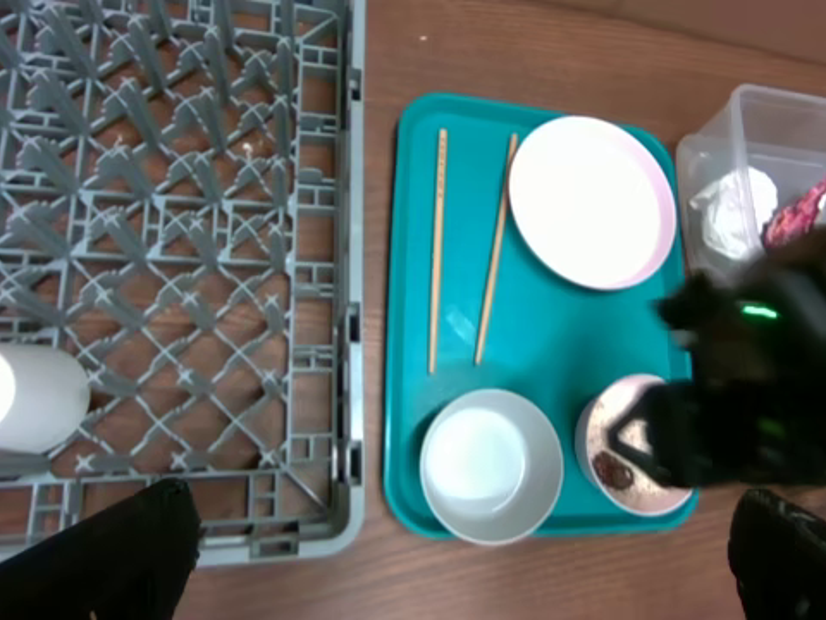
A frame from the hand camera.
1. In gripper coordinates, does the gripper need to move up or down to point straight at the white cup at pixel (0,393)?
down
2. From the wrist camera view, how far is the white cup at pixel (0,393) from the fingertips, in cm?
33.9
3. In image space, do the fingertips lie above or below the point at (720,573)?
above
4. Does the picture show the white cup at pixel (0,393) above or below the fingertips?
above
